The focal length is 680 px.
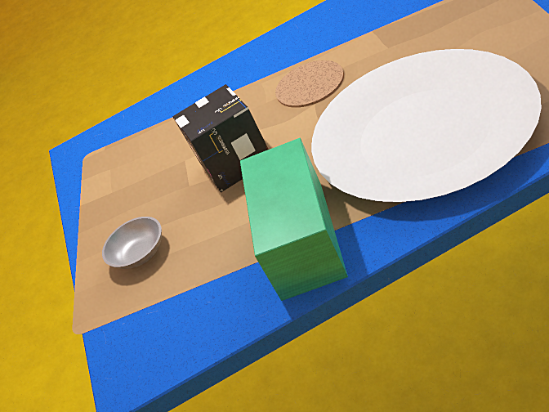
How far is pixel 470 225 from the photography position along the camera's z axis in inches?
27.46

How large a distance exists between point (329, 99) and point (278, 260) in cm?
33.6

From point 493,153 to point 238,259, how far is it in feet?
1.003

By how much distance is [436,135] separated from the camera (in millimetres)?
790

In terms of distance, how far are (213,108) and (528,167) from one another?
37.8cm

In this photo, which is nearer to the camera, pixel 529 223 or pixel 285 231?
pixel 285 231

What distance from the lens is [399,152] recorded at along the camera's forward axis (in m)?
0.793

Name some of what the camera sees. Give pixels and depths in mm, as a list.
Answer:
- box (220, 135): 824 mm
- coaster (310, 83): 962 mm
- plate (426, 125): 809 mm

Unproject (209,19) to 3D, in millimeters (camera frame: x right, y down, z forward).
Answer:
(-255, -733, 2665)

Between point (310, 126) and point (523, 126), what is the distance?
11.03 inches

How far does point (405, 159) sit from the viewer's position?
0.780 m

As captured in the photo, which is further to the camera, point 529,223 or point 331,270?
point 529,223

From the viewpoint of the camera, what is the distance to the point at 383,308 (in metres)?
1.407

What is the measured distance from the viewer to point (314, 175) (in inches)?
30.21

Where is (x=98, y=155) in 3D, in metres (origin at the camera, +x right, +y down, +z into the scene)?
(-0.269, -0.077, 1.041)

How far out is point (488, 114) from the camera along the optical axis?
78.4 cm

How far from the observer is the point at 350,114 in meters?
0.864

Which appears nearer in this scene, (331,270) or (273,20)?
(331,270)
